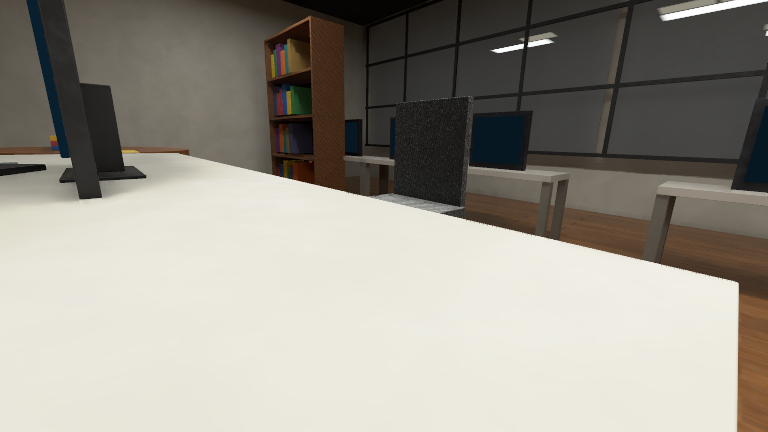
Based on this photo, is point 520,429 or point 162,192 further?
point 162,192

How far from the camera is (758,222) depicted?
296.6 centimetres

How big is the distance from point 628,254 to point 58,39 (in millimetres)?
3149

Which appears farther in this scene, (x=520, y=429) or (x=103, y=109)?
(x=103, y=109)

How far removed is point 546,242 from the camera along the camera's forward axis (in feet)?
1.043

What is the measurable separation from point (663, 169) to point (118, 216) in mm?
4534

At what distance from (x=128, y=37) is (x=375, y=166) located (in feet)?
14.404

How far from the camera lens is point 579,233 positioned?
2.999m

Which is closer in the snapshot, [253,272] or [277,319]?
[277,319]

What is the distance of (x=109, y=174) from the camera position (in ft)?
2.328

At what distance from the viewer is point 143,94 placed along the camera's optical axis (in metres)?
4.405

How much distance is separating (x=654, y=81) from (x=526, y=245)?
13.577 ft

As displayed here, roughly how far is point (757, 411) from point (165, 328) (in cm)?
168.7

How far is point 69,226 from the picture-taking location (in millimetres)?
339

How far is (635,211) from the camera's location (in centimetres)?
364.0

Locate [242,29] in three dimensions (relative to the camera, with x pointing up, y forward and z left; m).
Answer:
(3.000, 5.075, 2.276)

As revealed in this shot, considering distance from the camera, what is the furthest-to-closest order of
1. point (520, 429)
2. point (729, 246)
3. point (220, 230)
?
point (729, 246) → point (220, 230) → point (520, 429)

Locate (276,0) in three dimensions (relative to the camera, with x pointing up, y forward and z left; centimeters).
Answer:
(364.3, 533.5, 181.7)

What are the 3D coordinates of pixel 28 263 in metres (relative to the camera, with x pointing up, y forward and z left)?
(-0.036, 0.242, 0.273)

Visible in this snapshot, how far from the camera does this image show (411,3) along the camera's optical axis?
213.12 inches

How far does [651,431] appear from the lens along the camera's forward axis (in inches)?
4.38

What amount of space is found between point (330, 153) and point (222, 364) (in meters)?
4.013

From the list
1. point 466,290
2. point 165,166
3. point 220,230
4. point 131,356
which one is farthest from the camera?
point 165,166
